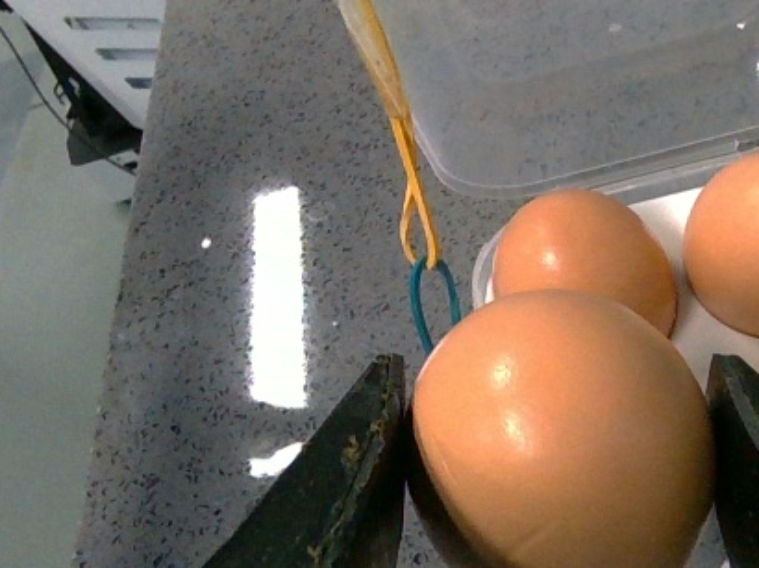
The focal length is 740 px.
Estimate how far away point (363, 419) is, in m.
0.082
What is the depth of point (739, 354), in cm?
16.6
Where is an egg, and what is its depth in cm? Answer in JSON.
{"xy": [563, 476], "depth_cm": 8.0}
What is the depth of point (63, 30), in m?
1.314
